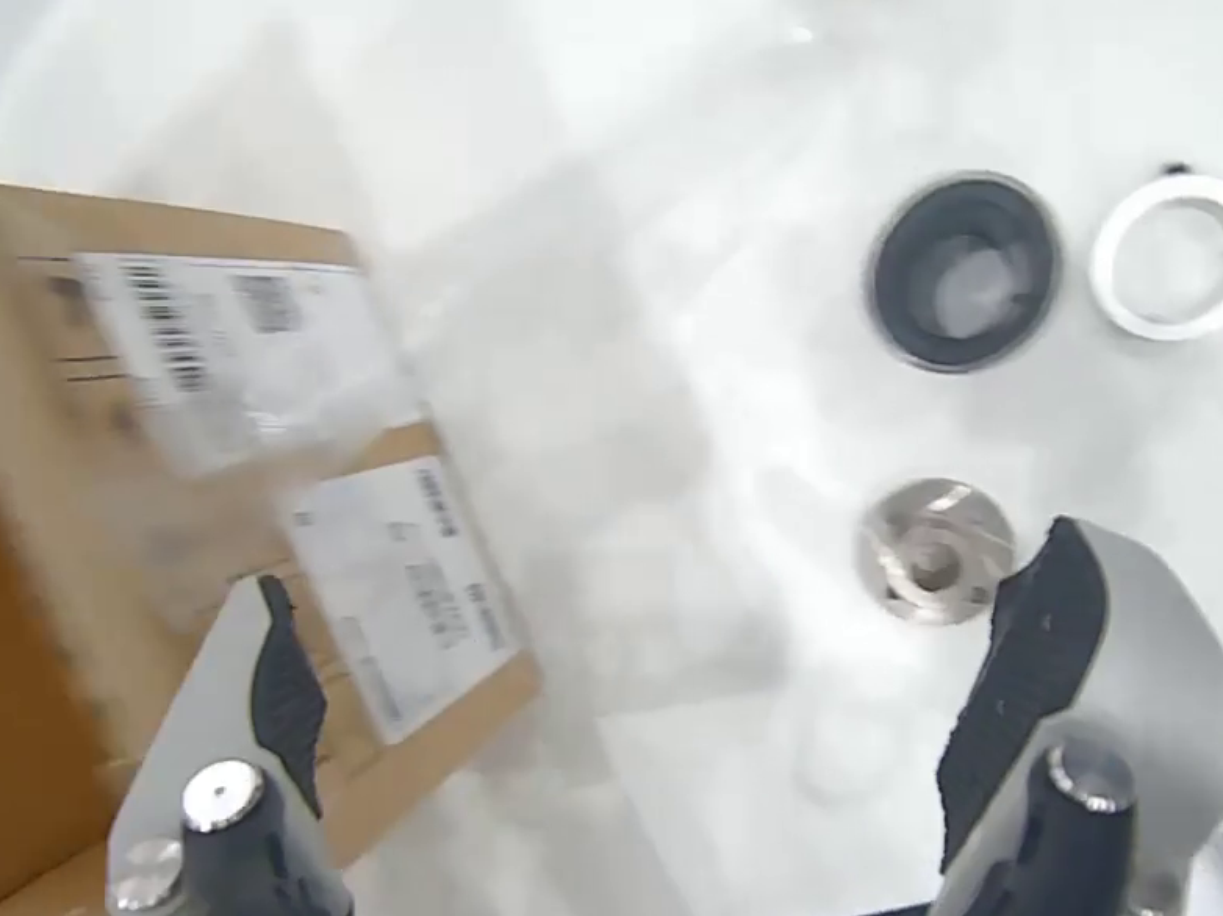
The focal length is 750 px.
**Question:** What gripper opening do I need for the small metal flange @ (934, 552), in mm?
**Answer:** My estimate is 58 millimetres.

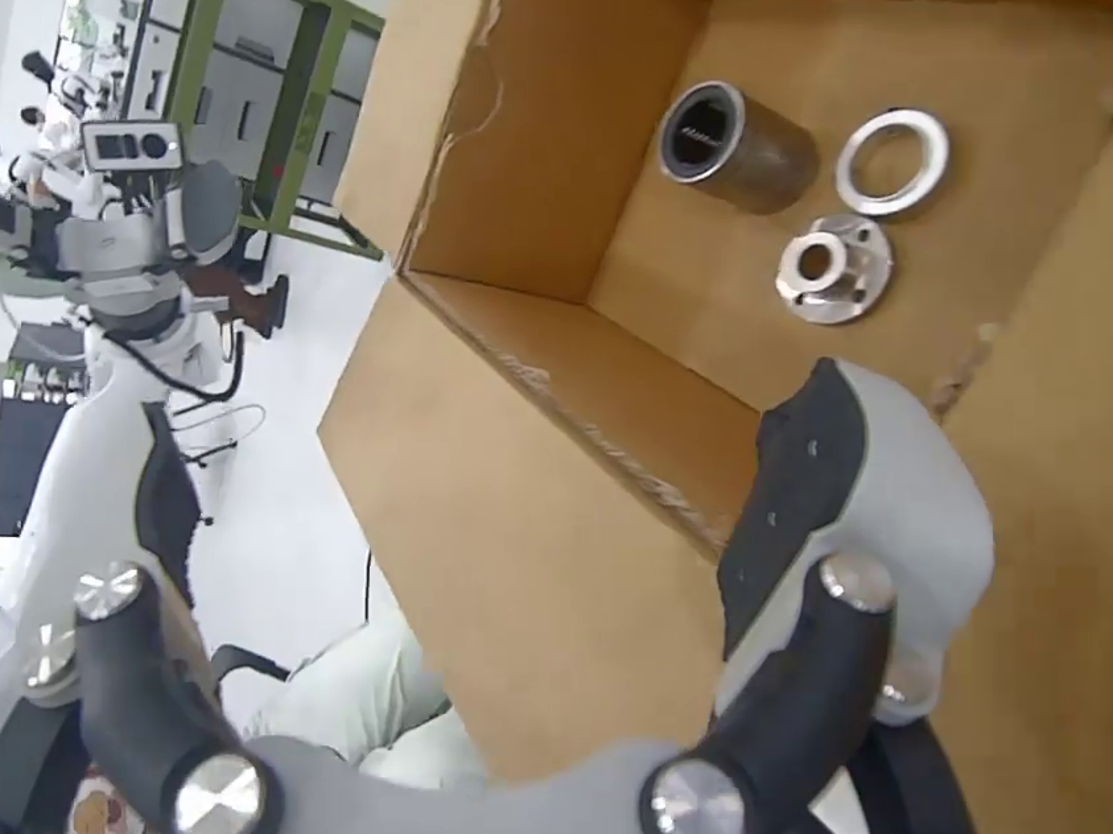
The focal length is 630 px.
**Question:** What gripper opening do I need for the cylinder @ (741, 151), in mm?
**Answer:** My estimate is 49 millimetres.

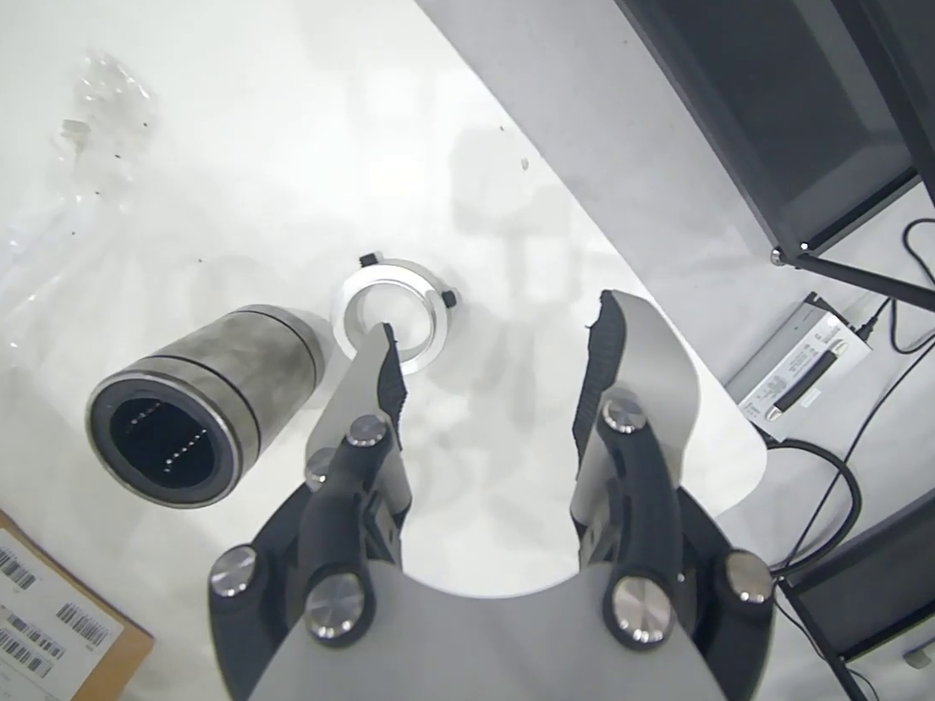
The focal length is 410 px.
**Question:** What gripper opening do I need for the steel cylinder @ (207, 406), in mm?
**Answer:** My estimate is 50 millimetres.

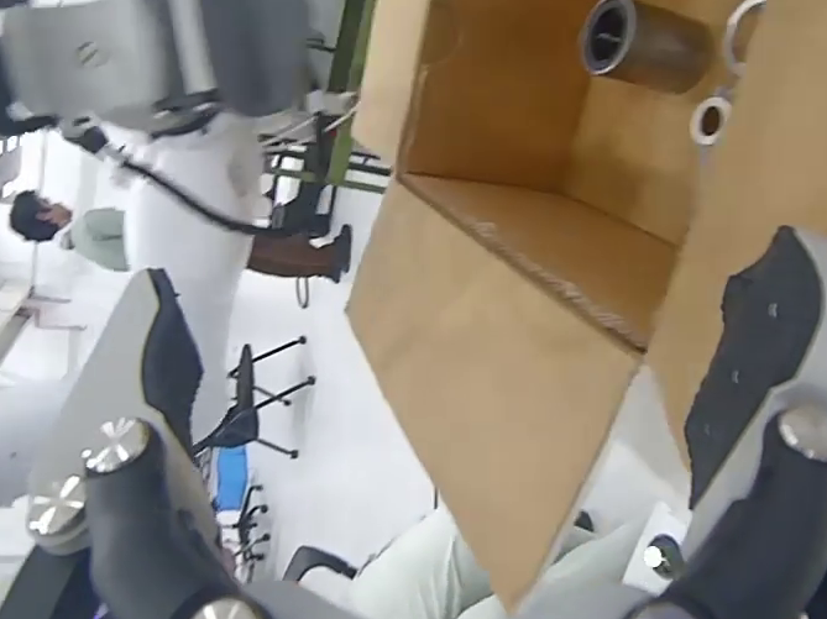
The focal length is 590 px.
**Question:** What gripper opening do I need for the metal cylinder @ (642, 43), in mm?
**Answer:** My estimate is 50 millimetres.

